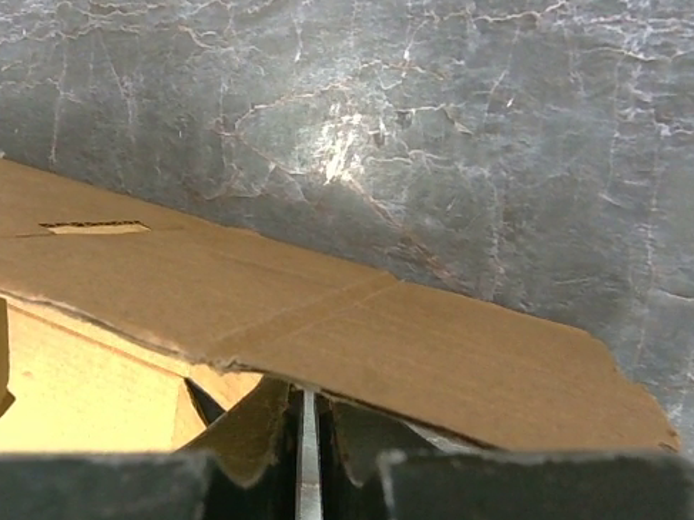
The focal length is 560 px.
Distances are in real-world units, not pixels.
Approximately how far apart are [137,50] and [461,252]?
105 millimetres

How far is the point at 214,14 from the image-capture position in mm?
146

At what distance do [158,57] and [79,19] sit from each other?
30 millimetres

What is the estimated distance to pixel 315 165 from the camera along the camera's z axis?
0.144 meters

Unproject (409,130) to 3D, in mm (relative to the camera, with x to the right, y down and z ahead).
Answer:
(15, -31, 135)

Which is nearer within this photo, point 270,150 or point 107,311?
point 107,311

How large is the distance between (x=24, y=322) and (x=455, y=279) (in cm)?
14.6

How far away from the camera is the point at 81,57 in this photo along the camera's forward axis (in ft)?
0.531

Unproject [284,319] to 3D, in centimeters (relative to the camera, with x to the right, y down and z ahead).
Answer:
(-1.0, 0.9, 8.5)

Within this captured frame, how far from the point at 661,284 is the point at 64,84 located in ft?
0.556

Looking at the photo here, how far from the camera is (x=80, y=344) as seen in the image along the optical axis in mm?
177

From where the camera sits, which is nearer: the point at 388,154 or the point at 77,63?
the point at 388,154

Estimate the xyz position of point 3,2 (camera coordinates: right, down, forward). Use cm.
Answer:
(-10.6, -8.0, 16.8)

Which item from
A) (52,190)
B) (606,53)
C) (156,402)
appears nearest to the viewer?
(606,53)

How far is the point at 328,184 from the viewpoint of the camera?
144 mm

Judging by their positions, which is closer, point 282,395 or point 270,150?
point 282,395

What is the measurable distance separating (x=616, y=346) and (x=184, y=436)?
0.124 metres

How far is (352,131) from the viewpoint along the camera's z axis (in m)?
0.139

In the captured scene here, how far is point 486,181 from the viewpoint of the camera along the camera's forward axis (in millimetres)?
131

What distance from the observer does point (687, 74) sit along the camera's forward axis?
0.115 metres

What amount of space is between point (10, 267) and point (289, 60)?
87 millimetres

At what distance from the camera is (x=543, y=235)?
0.423ft

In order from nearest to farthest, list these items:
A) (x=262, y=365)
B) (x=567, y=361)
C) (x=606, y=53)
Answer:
(x=262, y=365), (x=567, y=361), (x=606, y=53)
